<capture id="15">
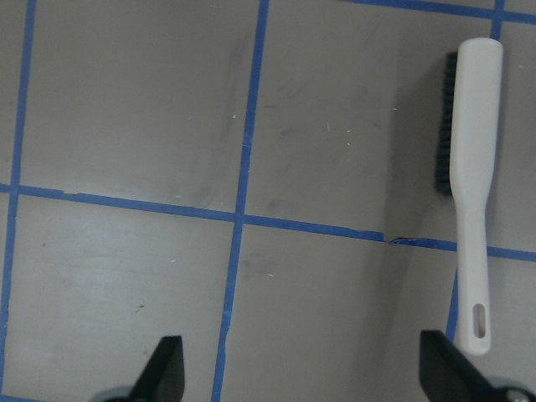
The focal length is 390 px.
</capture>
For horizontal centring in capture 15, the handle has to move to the left.
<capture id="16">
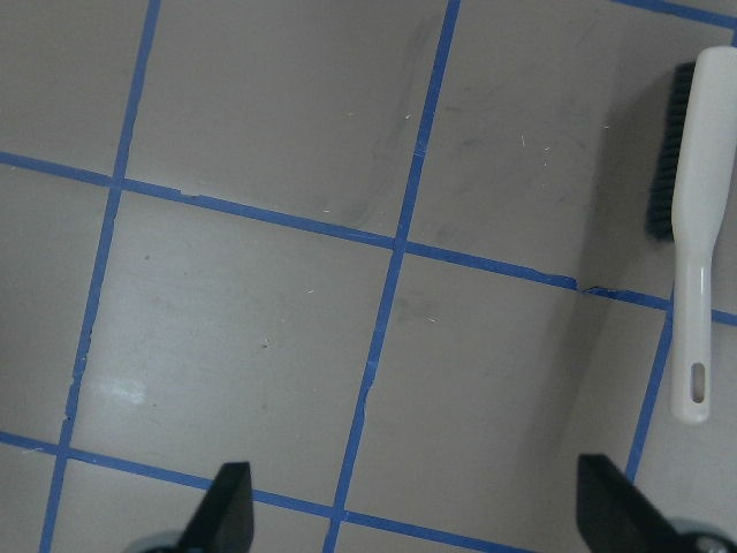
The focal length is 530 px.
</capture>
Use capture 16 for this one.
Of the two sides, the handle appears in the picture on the right.
